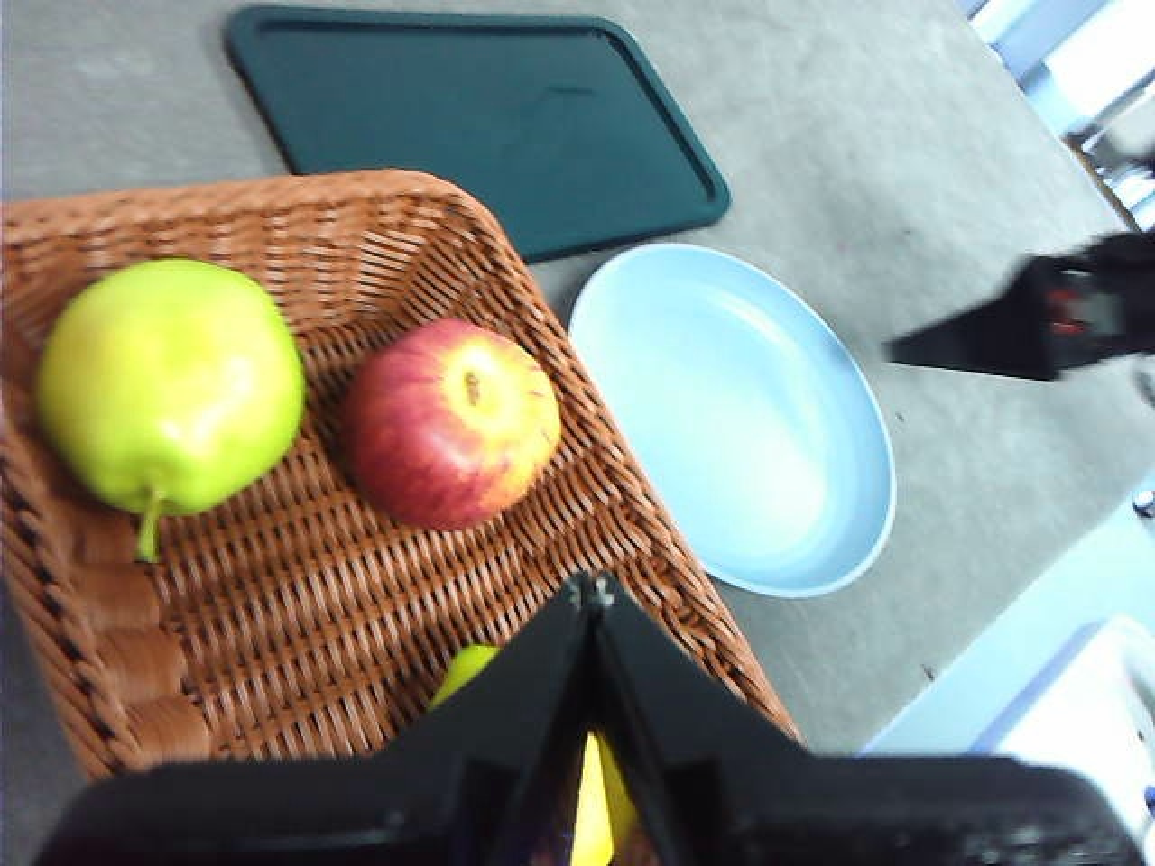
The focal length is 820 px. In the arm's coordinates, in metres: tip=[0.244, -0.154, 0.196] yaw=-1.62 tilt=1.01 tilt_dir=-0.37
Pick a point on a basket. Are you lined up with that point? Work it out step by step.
Basket: pixel (298, 621)
Going straight down, the gripper lands at: (346, 792)
Error right in the picture ≈ -0.027 m
Error up in the picture ≈ 0.051 m
Picture right, in the arm's axes = (cos(yaw), sin(yaw)) = (cos(-1.62), sin(-1.62)) = (-0.049, -0.999)
Picture up, in the arm's axes = (-sin(yaw), cos(yaw)) = (0.999, -0.049)
Move = error right × picture right + error up × picture up = -0.027 × (-0.049, -0.999) + 0.051 × (0.999, -0.049) = (0.052, 0.024) m
Target = tip + move = (0.244, -0.154) + (0.052, 0.024) = (0.296, -0.130) m
Length of the move = √(0.052² + 0.024²) = 0.057 m
Lined up (within 0.02 m)? 0.057 ≥ 0.02, so no
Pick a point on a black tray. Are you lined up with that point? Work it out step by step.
Black tray: pixel (547, 116)
Going straight down, the gripper lands at: (346, 792)
Error right in the picture ≈ 0.058 m
Error up in the picture ≈ 0.370 m
Picture right, in the arm's axes = (cos(yaw), sin(yaw)) = (cos(-1.62), sin(-1.62)) = (-0.049, -0.999)
Picture up, in the arm's axes = (-sin(yaw), cos(yaw)) = (0.999, -0.049)
Move = error right × picture right + error up × picture up = 0.058 × (-0.049, -0.999) + 0.370 × (0.999, -0.049) = (0.367, -0.076) m
Target = tip + move = (0.244, -0.154) + (0.367, -0.076) = (0.611, -0.230) m
Length of the move = √(0.367² + (-0.076)²) = 0.375 m
Lined up (within 0.02 m)? 0.375 ≥ 0.02, so no
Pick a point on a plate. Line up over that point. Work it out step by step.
Plate: pixel (744, 406)
Going straight down, the gripper lands at: (346, 792)
Error right in the picture ≈ 0.187 m
Error up in the picture ≈ 0.210 m
Picture right, in the arm's axes = (cos(yaw), sin(yaw)) = (cos(-1.62), sin(-1.62)) = (-0.049, -0.999)
Picture up, in the arm's axes = (-sin(yaw), cos(yaw)) = (0.999, -0.049)
Move = error right × picture right + error up × picture up = 0.187 × (-0.049, -0.999) + 0.210 × (0.999, -0.049) = (0.201, -0.197) m
Target = tip + move = (0.244, -0.154) + (0.201, -0.197) = (0.445, -0.351) m
Length of the move = √(0.201² + (-0.197)²) = 0.281 m
Lined up to begin with (within 0.02 m)? 0.281 ≥ 0.02, so no
